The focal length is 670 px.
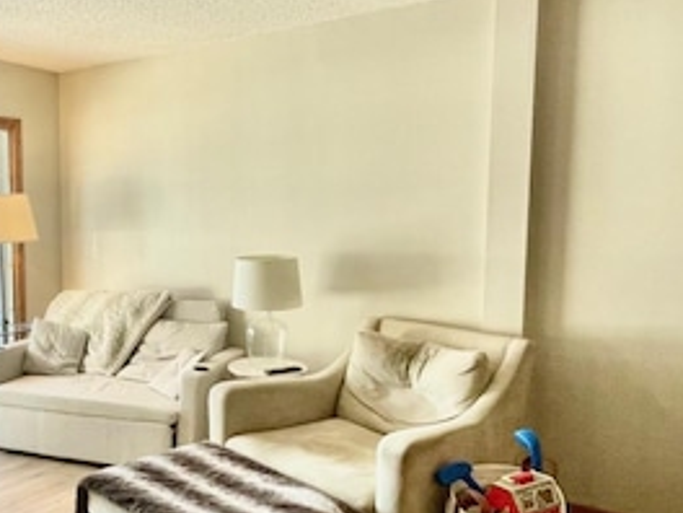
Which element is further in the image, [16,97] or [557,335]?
[16,97]

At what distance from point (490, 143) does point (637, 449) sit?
57.4 inches

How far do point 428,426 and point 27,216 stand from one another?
260cm

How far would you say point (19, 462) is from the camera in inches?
133

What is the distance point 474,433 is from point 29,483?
2160 mm

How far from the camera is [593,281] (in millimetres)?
3199

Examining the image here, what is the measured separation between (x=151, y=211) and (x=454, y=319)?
81.4 inches

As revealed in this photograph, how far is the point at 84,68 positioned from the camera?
14.8 ft

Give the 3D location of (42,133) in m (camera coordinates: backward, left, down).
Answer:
(-4.52, 2.14, -0.88)

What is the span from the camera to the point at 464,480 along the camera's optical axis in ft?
7.77

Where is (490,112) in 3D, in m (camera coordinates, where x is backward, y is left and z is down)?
(-3.29, -0.63, -0.65)

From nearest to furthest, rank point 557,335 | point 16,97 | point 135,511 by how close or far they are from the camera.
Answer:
point 135,511
point 557,335
point 16,97

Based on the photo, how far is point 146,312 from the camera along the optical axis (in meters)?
3.94

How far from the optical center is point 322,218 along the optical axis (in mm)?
3757

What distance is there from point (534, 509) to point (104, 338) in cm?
259

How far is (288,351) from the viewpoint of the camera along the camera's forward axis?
387 cm

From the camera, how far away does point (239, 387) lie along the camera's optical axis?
2868 mm

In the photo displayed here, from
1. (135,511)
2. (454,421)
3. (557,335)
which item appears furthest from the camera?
(557,335)

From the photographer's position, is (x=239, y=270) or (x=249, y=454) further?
(x=239, y=270)

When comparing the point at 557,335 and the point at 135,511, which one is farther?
the point at 557,335

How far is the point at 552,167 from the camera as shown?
3.25 metres

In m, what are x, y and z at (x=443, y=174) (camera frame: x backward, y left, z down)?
(-3.43, -0.45, -0.39)

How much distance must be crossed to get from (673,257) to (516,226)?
0.60 metres
